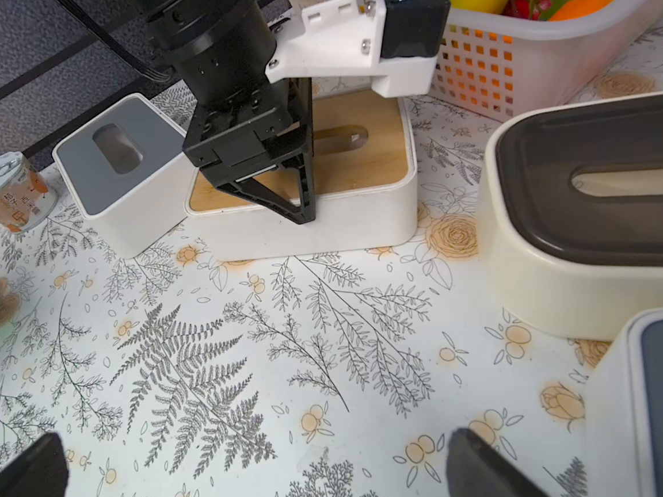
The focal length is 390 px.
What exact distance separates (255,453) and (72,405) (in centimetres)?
16.1

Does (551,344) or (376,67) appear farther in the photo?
(551,344)

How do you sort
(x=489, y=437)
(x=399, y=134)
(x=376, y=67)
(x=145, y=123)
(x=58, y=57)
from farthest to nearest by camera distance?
(x=58, y=57) > (x=145, y=123) > (x=399, y=134) > (x=489, y=437) > (x=376, y=67)

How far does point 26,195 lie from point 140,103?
0.575ft

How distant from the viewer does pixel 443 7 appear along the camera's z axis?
19.3 centimetres

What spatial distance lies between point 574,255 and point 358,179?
0.13 meters

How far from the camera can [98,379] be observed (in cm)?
28.6

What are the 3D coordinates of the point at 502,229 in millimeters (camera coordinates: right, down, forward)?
(88, -10, 231)

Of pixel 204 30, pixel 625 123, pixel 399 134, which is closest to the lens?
pixel 204 30

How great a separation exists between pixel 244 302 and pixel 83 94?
0.47m

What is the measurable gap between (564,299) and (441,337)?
0.07 meters

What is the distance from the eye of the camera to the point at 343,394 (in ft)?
0.84

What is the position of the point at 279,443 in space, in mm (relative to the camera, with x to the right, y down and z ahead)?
(-34, 113, 244)

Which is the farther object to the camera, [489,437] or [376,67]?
[489,437]

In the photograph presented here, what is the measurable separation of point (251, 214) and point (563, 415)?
0.707 ft

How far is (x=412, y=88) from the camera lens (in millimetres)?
217

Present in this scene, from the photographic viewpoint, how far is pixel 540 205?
9.07 inches

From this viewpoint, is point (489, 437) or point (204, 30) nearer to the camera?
point (204, 30)

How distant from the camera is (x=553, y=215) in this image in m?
0.23

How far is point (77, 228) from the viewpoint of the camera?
1.313ft

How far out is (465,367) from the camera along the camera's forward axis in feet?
0.84

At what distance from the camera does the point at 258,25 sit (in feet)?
0.61

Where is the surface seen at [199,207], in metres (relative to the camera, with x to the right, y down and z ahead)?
(-0.105, -0.031, 0.292)
